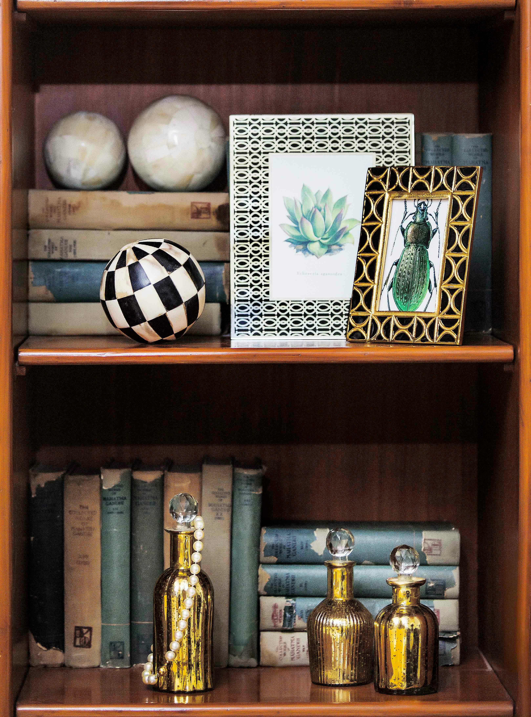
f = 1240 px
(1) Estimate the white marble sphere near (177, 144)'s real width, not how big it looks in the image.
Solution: 0.11m.
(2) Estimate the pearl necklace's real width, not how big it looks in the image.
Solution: 0.01m.
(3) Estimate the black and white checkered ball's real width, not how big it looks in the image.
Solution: 0.10m.
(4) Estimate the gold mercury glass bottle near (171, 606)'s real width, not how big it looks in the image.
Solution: 0.06m.
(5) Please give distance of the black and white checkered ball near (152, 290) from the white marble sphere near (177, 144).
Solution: 0.20m.
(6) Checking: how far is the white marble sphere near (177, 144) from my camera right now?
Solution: 1.33m.
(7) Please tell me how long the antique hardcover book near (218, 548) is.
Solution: 0.22m.
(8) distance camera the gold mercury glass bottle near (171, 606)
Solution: 1.24m.
